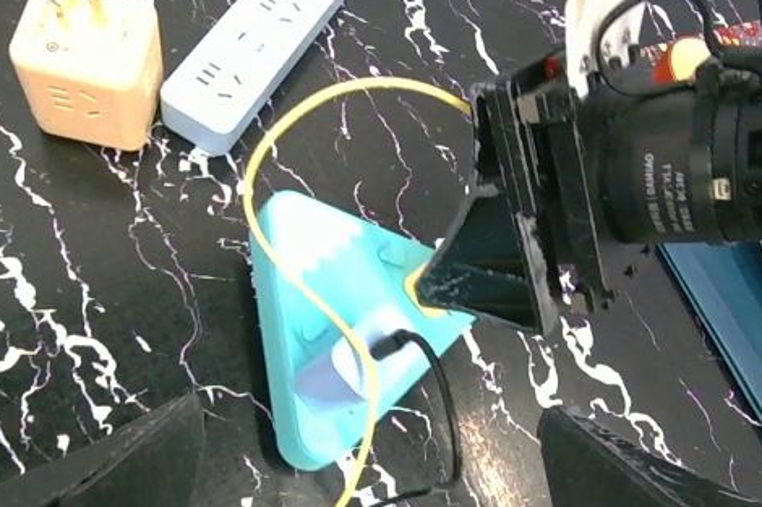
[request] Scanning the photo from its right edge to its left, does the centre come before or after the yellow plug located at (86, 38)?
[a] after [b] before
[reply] b
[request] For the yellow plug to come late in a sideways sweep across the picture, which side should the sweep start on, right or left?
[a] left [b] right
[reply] b
